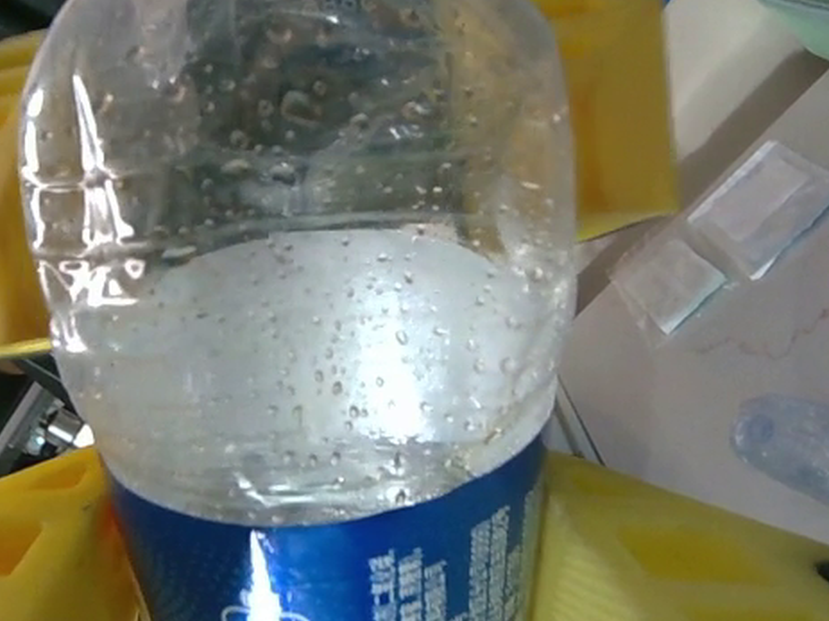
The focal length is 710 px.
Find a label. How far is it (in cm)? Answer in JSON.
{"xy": [326, 573], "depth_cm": 6.3}
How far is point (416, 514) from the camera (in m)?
0.064
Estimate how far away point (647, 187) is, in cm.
8.0
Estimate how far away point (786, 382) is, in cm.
46.9
